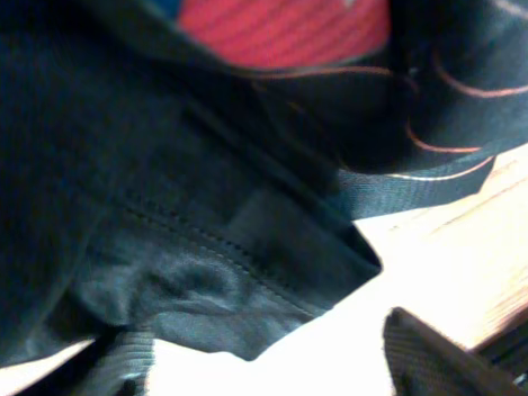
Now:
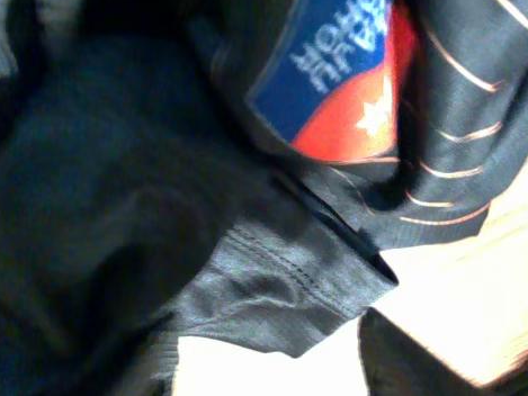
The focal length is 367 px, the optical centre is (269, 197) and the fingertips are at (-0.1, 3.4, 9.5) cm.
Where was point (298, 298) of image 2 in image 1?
[245, 291]
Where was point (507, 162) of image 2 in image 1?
out of view
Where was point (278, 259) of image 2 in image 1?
[214, 241]
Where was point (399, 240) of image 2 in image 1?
[384, 203]
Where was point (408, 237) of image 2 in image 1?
[395, 199]
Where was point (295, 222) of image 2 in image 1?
[235, 187]
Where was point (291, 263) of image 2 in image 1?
[232, 246]
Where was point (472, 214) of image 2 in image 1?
[478, 168]
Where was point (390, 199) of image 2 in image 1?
[378, 144]
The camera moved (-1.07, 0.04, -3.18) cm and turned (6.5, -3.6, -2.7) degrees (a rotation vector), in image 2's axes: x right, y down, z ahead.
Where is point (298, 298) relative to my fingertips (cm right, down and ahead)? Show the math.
Same point in image 1: (245, 291)
Lens distortion: small
With the camera's turn undone = (245, 291) rotated by (-6.5, 3.6, 2.7) degrees = (262, 336)
Parallax in y = 336 - 298 = 38 px
Pixels from centre = 336 - 197 = 139 px
Depth = (focal length * move down - pixels from centre * move ahead) / parallax = (367 * 0.04 - 139 * (-3.18)) / 38 = (14.68 - (-442.02)) / 38 = 456.7 / 38 = 12.0 cm
Right of the camera = (x - centre x) * depth / focal length = (298 - 269) * 12.0 / 367 = 0.9 cm
Down from the camera = (y - centre y) * depth / focal length = (298 - 197) * 12.0 / 367 = 3.3 cm
From the fingertips = (right, down, depth) - fingertips = (0.9, 3.3, 12.0) - (-0.1, 3.4, 9.5) = (1.0, -0.1, 2.5) cm
Is that point where the fingertips would close? no
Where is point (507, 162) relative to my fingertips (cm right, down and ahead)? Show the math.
Same point in image 1: out of view, so can't triangulate
Depth by eye ~ 8.1 cm
Right of the camera = (x - centre x) * depth / focal length = (507 - 269) * 8.1 / 367 = 5.3 cm
Down from the camera = (y - centre y) * depth / focal length = (162 - 197) * 8.1 / 367 = -0.8 cm
From the fingertips = (right, down, depth) - fingertips = (5.3, -0.8, 8.1) - (-0.1, 3.4, 9.5) = (5.4, -4.2, -1.4) cm
Is that point where the fingertips would close? no
